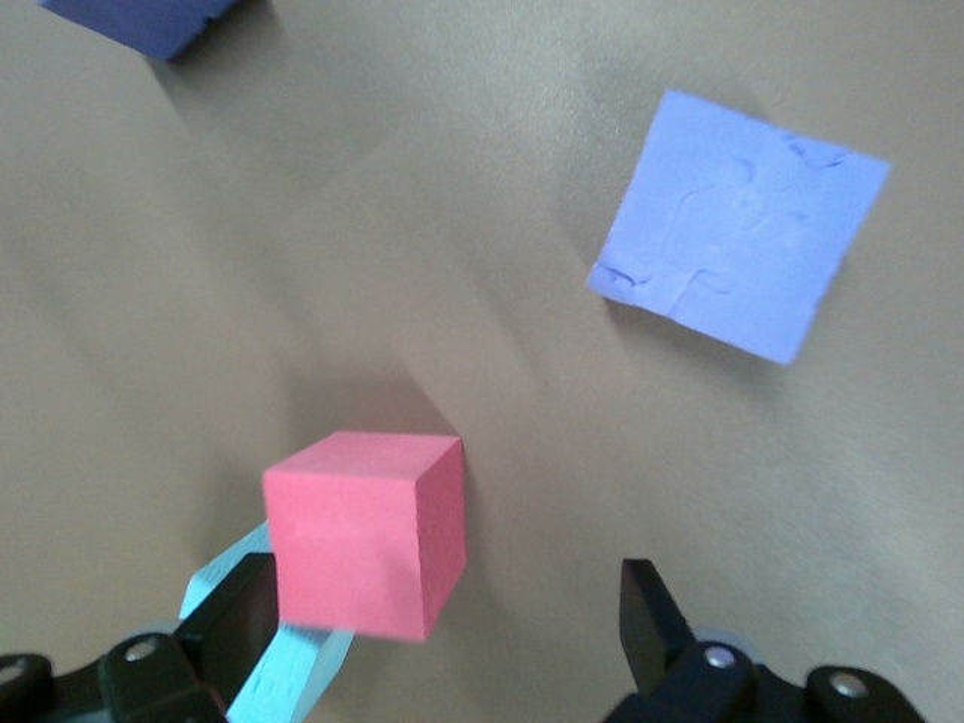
Direction to move the gripper sideways, away from the light blue block at [741, 214]: left.
The translation of the light blue block at [741, 214] that puts it where the pinkish-red block at [366, 508] is, in camera coordinates, is 0.112 m to the left, 0.091 m down and 0.042 m forward.
